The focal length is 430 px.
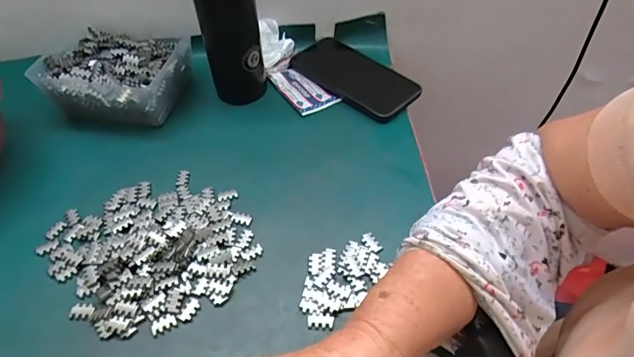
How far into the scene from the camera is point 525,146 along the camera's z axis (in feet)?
1.021

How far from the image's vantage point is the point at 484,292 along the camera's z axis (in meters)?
0.261

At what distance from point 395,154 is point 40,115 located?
0.434m

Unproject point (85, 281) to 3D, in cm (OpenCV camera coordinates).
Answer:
(-20.2, 8.9, 37.1)

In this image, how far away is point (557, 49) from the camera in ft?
1.875

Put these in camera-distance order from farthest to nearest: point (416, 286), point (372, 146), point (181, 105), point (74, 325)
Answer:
1. point (181, 105)
2. point (372, 146)
3. point (74, 325)
4. point (416, 286)

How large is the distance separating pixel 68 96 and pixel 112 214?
0.170 metres

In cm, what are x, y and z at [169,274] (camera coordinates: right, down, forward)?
(-12.6, 8.2, 36.5)

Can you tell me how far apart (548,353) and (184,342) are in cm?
29.9

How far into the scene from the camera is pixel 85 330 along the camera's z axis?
344 millimetres

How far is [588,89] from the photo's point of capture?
65.3 centimetres

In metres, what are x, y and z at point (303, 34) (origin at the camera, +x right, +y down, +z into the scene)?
(-0.018, -0.197, 0.581)

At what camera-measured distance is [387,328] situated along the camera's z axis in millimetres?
238

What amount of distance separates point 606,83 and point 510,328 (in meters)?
0.553

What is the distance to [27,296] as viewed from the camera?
0.370 m

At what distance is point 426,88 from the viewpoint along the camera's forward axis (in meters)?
0.692

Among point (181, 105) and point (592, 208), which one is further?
point (181, 105)

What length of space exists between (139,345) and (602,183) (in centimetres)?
34.5

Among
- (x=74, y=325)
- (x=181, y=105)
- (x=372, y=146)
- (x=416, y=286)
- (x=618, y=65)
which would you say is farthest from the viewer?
(x=618, y=65)

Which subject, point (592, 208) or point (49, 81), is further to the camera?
point (49, 81)

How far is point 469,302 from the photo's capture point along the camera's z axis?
0.266 metres

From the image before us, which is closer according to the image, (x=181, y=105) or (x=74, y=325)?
(x=74, y=325)

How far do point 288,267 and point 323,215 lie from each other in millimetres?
63
